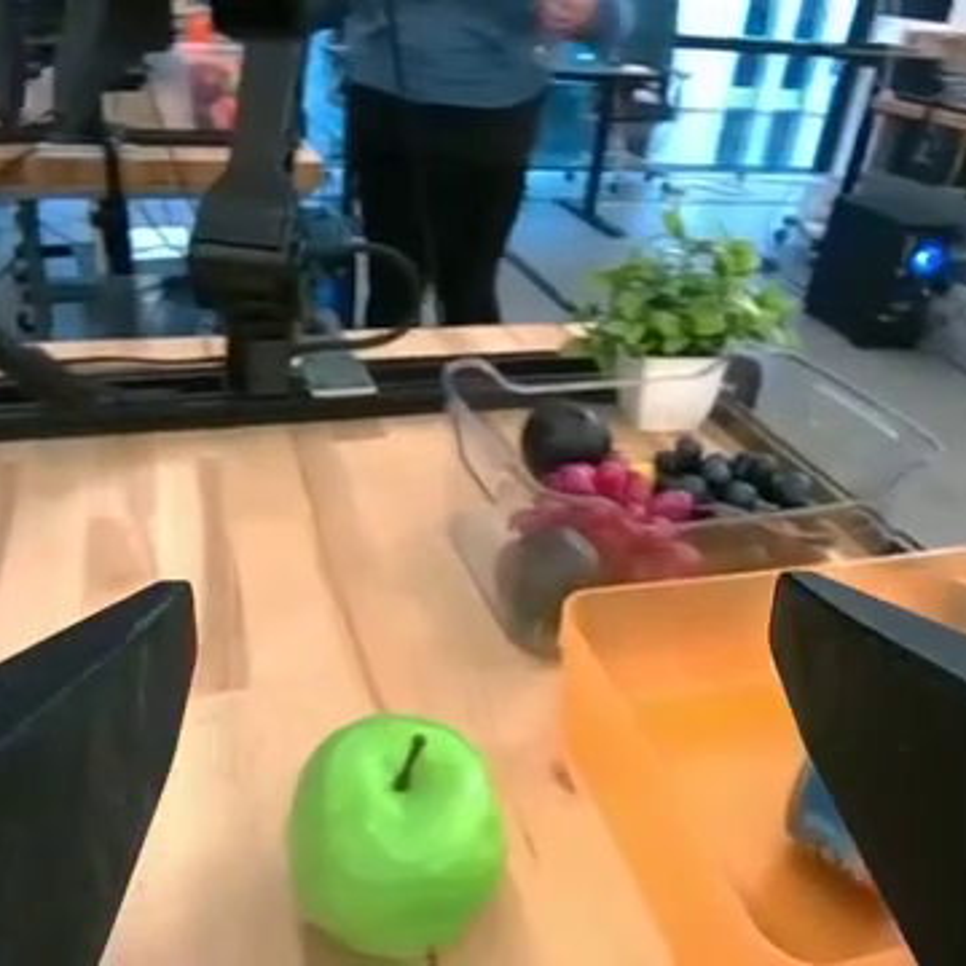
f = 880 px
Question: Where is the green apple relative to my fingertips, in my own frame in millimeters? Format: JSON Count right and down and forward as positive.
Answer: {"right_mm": -21, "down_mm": 152, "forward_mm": 139}

